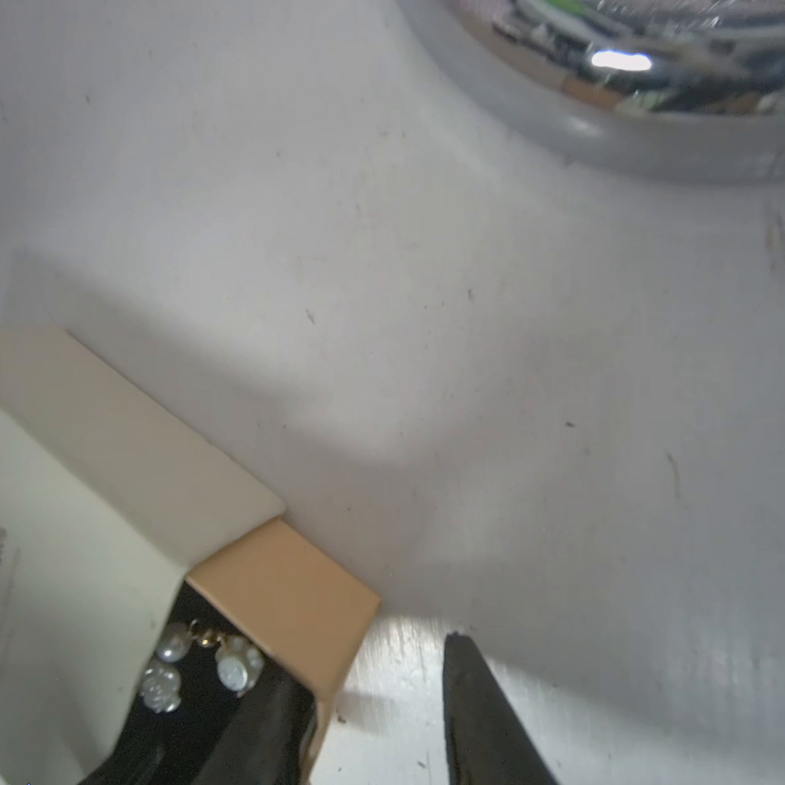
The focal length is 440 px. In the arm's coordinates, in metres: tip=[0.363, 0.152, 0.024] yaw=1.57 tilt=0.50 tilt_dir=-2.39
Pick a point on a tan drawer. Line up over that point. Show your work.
Tan drawer: at (286, 592)
Going straight down, the gripper lands at: (352, 656)
Offset right in the image ≈ -0.014 m
Offset up in the image ≈ 0.012 m
Image right, in the arm's axes = (cos(yaw), sin(yaw)) = (cos(1.57), sin(1.57)) = (0.001, 1.000)
Image up, in the arm's axes = (-sin(yaw), cos(yaw)) = (-1.000, 0.001)
Move = offset right × image right + offset up × image up = -0.014 × (0.001, 1.000) + 0.012 × (-1.000, 0.001) = (-0.012, -0.014) m
Goal = tip + move = (0.363, 0.152) + (-0.012, -0.014) = (0.351, 0.138) m
Length of the move = √((-0.012)² + (-0.014)²) = 0.018 m
Already lined up (within 0.02 m)? 0.018 < 0.02, so yes
